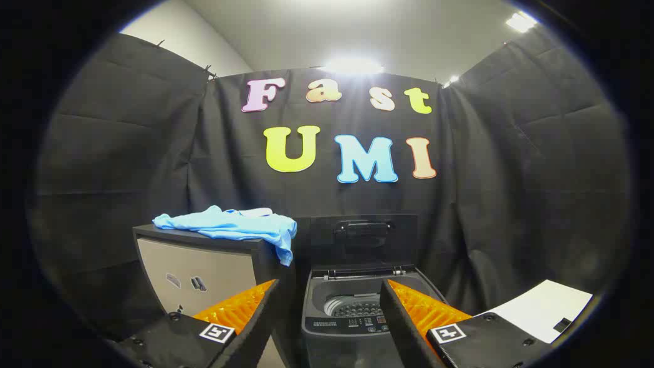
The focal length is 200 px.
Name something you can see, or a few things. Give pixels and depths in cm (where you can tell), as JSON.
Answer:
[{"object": "dark cabinet", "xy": [207, 269], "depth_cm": 32.2}, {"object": "white board", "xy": [540, 312]}, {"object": "small top-loading washing machine", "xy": [351, 343], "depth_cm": 31.4}]

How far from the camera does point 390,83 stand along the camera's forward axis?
1.275 meters

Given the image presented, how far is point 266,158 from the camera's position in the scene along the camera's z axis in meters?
1.105

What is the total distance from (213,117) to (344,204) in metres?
1.005

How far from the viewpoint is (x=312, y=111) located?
1196 mm

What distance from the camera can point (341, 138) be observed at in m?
1.105

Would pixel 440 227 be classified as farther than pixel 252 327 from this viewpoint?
Yes

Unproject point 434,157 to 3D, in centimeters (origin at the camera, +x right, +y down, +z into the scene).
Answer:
(66.9, -20.5, 114.5)

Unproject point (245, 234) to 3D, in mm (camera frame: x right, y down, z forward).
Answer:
(-152, 105, 348)

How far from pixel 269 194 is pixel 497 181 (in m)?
1.256

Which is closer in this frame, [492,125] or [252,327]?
[252,327]

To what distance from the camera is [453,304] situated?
905 mm

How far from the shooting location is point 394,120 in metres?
1.188

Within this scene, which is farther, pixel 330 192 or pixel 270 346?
pixel 330 192

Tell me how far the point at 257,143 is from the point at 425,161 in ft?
3.282

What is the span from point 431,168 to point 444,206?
0.909ft

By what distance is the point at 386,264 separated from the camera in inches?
23.91

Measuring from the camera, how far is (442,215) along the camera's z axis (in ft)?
3.569
